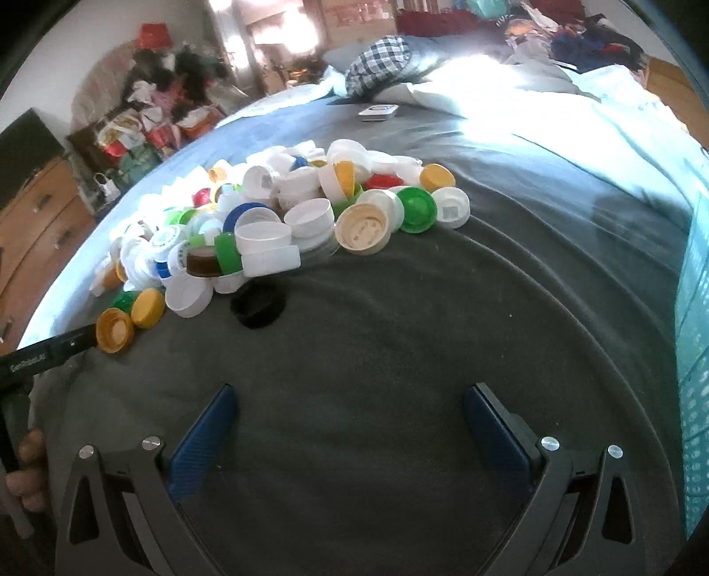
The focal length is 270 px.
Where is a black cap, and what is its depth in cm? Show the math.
Location: (258, 304)
Edge pixels: (239, 321), (278, 285)
Apparent span = √((278 − 239)² + (321 − 285)²) = 53 px
Actual span ≈ 2.8 cm
Depth = focal length × actual span / apparent span = 270 × 2.8 / 53 = 14.3 cm
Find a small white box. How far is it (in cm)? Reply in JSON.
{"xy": [378, 112], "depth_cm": 39.8}
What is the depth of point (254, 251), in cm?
13.8
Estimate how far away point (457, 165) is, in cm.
24.0
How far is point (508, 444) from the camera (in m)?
0.066
